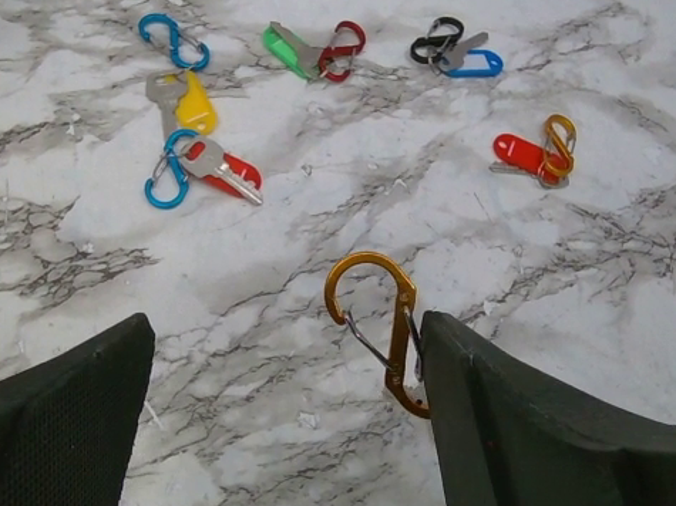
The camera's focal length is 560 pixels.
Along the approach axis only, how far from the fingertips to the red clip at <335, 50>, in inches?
Approximately 10.0in.

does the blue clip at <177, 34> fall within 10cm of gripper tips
No.

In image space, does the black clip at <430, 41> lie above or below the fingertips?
Above.

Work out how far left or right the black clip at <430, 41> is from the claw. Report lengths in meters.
0.089m right.

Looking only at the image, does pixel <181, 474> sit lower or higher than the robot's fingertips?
Lower.

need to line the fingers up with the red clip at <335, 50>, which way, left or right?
Right.

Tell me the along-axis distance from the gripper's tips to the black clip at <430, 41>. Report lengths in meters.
Approximately 0.273m.

